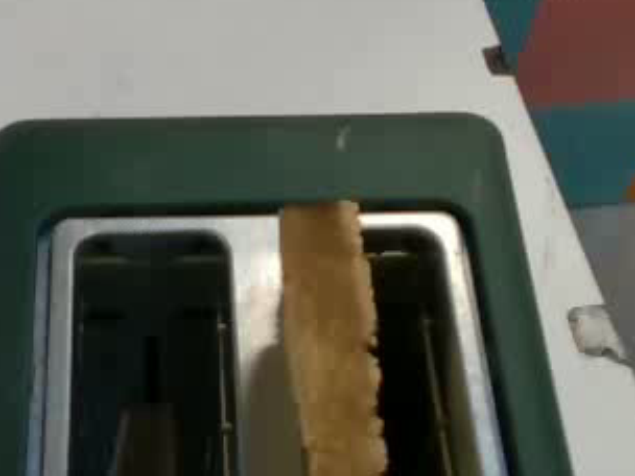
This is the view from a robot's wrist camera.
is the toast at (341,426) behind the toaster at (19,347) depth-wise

Nope.

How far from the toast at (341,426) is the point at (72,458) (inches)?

Looks like 3 in.

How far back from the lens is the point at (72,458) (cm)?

It's 26 cm away.

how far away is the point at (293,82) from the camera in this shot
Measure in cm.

Roughly 52 cm from the viewpoint.

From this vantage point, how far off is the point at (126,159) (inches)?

Roughly 12 in from the viewpoint.

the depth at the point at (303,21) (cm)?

The camera is 54 cm from the point at (303,21).

